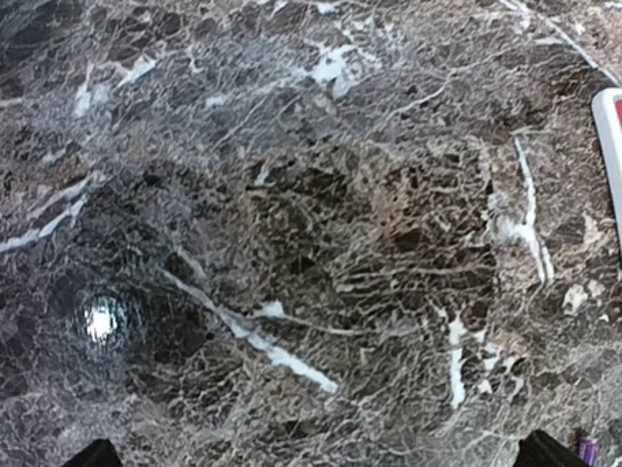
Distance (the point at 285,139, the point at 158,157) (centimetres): 6
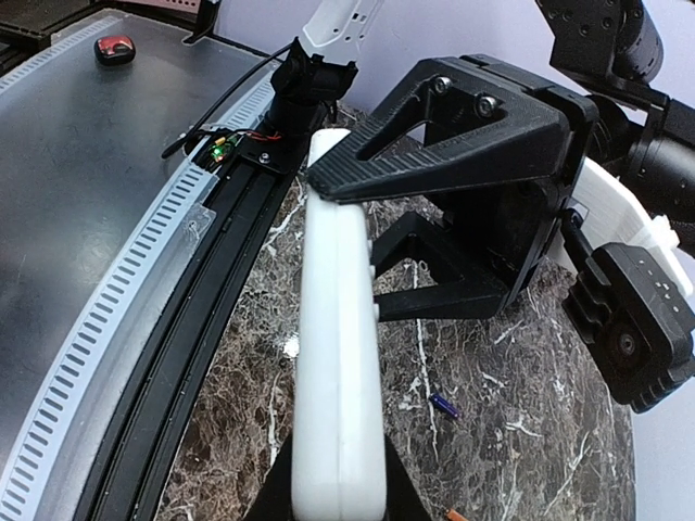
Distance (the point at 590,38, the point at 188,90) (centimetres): 52
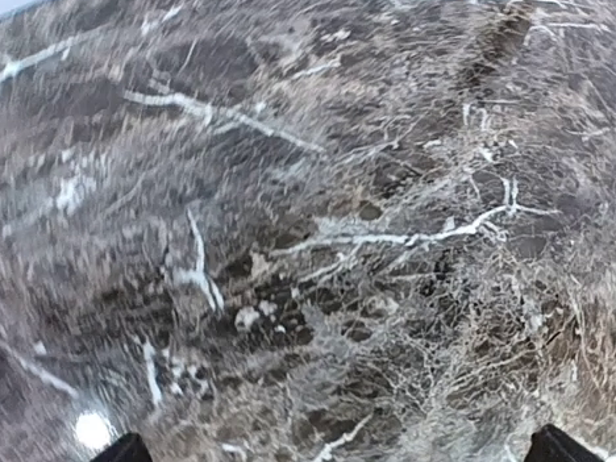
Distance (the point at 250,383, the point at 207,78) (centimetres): 24
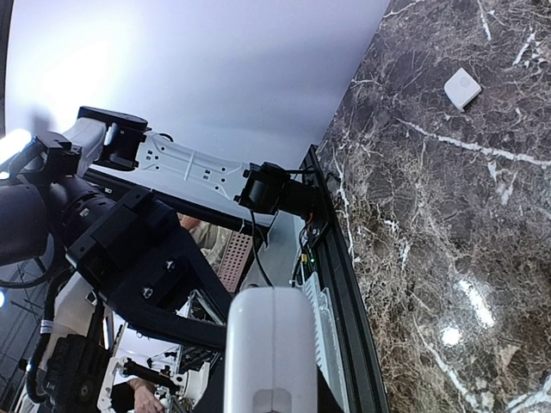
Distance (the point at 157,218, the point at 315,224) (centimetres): 39
